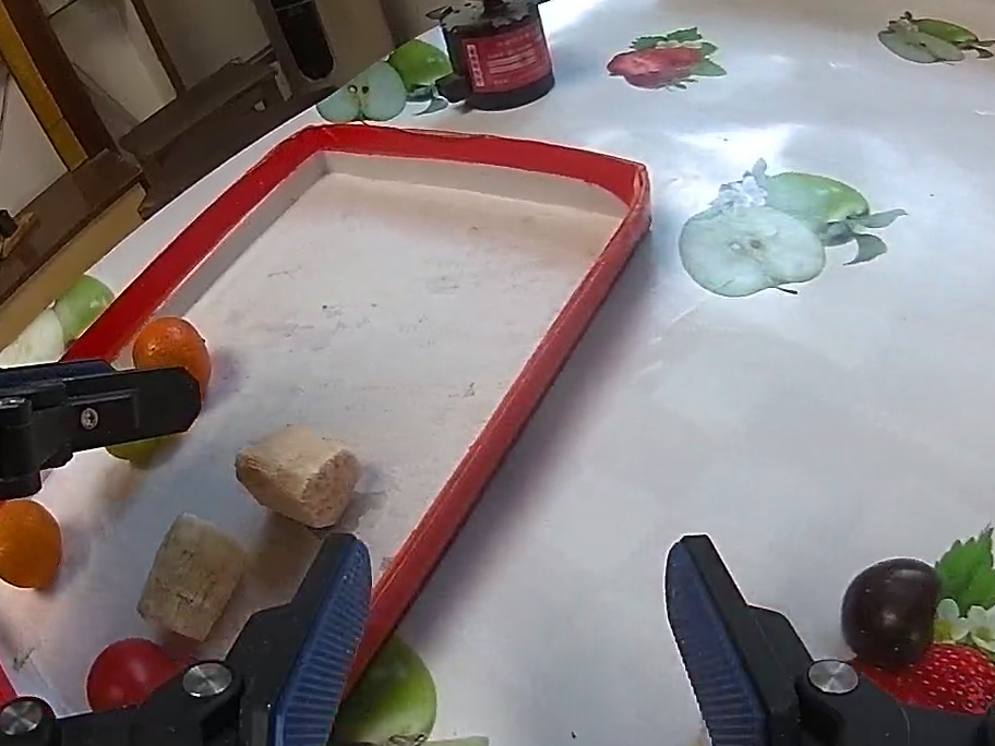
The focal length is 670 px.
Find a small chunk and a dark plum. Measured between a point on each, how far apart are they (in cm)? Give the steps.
Small chunk: at (299, 473), depth: about 19.2 cm
Dark plum: at (892, 597), depth: about 13.8 cm
Difference in the image plane: about 15.7 cm
Depth difference = 19.2 - 13.8 = 5.4 cm
Straight-line distance = sqrt(difference in the image plane^2 + depth difference^2) = sqrt(15.7^2 + 5.4^2) = 16.6 cm
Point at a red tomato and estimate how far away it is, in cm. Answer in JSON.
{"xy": [123, 675], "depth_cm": 15.7}
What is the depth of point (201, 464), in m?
0.238
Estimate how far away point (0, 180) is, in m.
1.511
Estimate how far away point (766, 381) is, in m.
0.212
